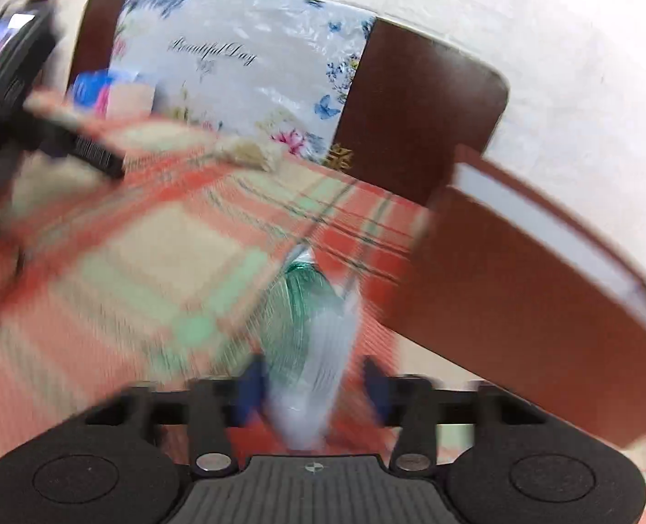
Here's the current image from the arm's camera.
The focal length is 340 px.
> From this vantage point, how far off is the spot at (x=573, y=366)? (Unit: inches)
6.9 in
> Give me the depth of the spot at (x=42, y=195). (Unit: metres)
0.209 m
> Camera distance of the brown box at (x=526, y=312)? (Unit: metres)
0.175 m
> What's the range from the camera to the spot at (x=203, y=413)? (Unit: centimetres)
7.2 cm
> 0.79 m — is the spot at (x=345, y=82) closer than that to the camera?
yes
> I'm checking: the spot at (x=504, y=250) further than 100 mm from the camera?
yes
